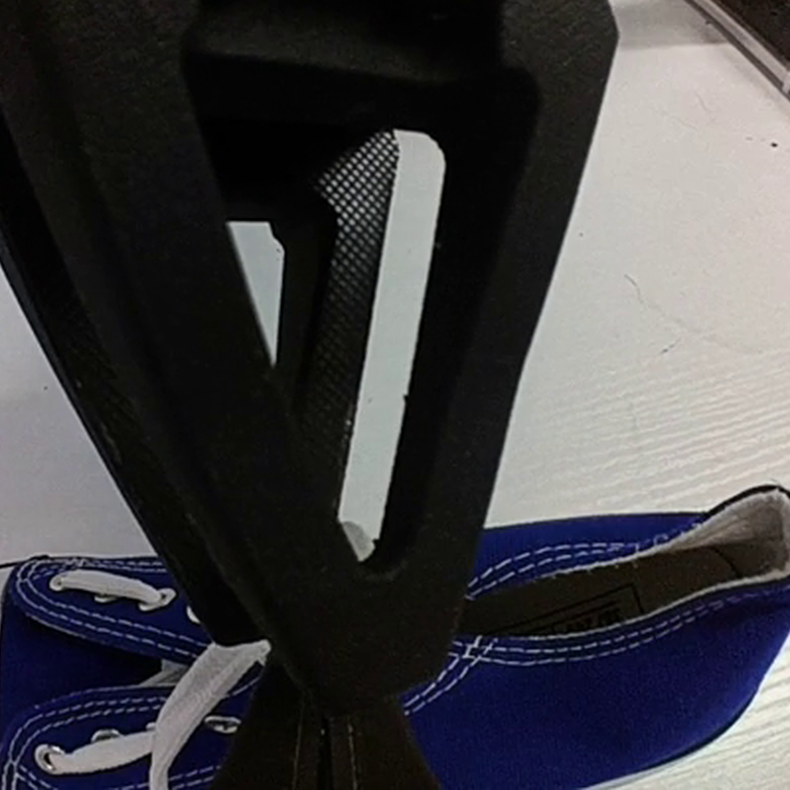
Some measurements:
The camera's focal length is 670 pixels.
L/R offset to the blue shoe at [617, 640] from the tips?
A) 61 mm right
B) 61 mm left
A) 61 mm right
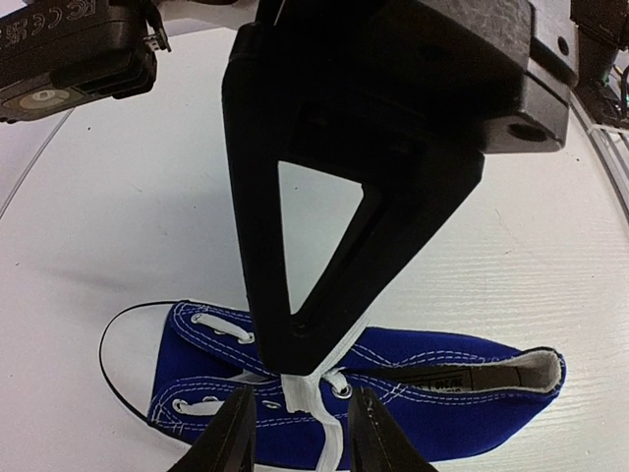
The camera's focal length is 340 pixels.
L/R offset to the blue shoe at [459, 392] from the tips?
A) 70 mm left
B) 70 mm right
B) 70 mm right
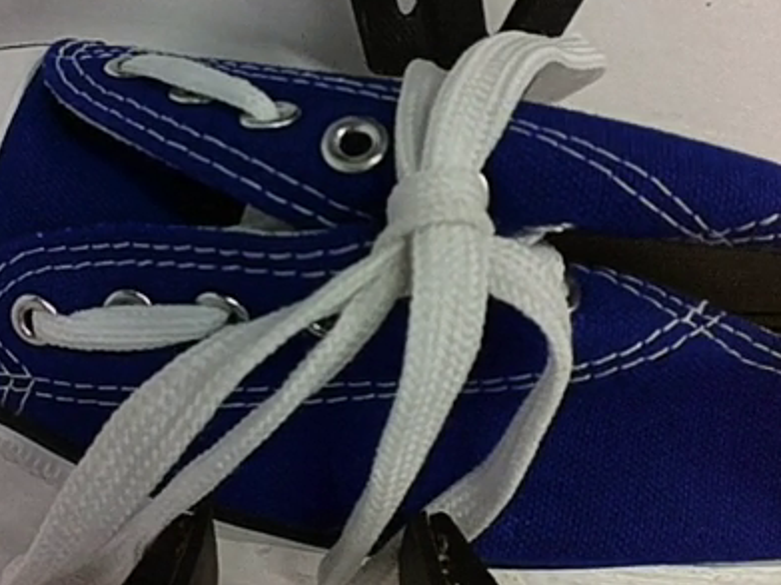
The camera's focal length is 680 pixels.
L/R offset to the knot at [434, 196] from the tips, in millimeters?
14 mm right
